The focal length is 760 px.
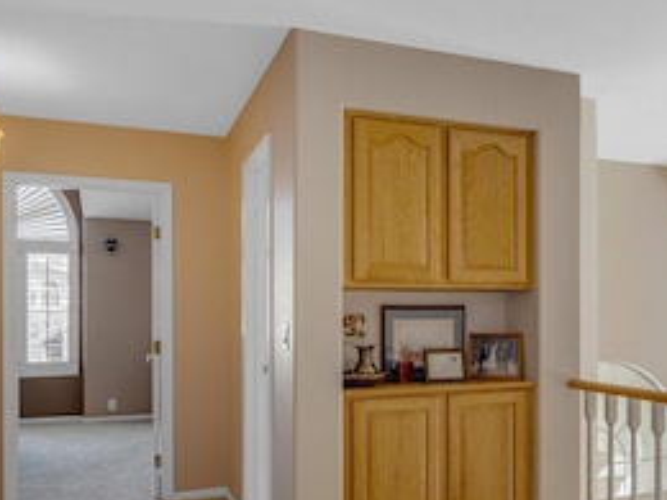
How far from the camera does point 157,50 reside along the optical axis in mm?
3681

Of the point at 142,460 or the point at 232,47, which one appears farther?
the point at 142,460

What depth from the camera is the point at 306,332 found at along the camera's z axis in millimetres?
3204

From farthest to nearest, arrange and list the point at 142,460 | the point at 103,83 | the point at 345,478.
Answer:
the point at 142,460, the point at 103,83, the point at 345,478

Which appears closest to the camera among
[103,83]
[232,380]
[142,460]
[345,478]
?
[345,478]

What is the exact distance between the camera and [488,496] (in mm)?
3378

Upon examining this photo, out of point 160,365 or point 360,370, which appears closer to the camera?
point 360,370

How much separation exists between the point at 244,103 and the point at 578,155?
1890mm

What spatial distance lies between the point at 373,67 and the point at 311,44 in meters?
0.27

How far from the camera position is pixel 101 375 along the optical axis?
925 centimetres

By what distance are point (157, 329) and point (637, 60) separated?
335cm

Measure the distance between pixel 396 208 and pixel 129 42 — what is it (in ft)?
4.38

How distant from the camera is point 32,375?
9.08m

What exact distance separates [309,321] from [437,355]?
716 millimetres

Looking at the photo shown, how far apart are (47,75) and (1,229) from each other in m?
1.22

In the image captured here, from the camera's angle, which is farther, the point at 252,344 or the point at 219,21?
the point at 252,344

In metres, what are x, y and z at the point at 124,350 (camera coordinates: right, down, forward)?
(-2.29, 1.18, 9.35)

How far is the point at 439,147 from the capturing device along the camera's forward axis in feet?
11.4

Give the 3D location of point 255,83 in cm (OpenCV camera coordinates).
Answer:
(-35, -83, 412)

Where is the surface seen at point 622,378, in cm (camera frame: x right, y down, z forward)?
(221, 98, 545)

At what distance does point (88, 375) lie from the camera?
9.20 meters

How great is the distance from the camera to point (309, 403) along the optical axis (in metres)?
3.18

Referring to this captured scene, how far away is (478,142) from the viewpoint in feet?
11.5
